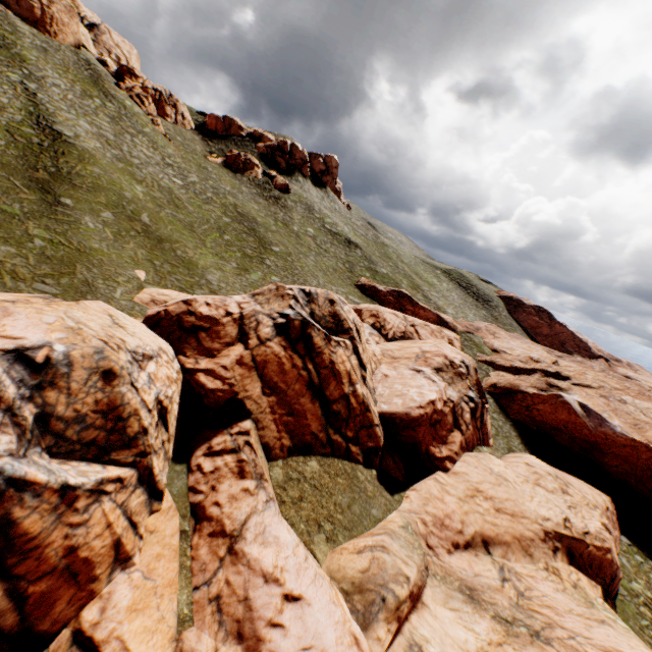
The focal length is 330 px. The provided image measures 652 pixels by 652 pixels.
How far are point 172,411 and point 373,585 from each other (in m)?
11.9

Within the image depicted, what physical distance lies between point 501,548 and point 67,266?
3290 cm

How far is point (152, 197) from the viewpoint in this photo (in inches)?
1332

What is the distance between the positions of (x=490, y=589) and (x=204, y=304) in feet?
73.0

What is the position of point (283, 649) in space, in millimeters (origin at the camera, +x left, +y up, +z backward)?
(1458, -11154, -11242)

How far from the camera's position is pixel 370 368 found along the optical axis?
28.2 metres

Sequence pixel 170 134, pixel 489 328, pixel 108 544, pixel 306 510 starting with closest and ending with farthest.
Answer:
pixel 108 544 → pixel 306 510 → pixel 170 134 → pixel 489 328

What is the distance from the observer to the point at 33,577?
30.6 feet

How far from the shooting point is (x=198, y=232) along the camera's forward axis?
34.5 metres

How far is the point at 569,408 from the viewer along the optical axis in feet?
116

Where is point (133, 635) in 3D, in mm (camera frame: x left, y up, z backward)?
(6254, -10070, -10617)

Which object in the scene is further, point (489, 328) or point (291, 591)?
point (489, 328)

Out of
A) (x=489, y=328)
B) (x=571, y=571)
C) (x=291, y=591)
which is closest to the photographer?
(x=291, y=591)

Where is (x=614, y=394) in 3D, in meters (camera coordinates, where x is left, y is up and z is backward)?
(-38.98, -9.28, -44.00)

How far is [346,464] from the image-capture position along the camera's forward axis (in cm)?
2098

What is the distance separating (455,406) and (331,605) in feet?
58.4

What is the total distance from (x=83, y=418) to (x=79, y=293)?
12.4 meters

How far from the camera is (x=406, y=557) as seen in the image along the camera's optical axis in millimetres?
15797

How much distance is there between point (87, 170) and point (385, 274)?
1666 inches

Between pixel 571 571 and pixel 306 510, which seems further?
pixel 571 571

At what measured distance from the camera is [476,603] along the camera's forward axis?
1638 centimetres

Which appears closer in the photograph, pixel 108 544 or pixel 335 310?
pixel 108 544

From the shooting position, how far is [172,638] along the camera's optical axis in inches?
445
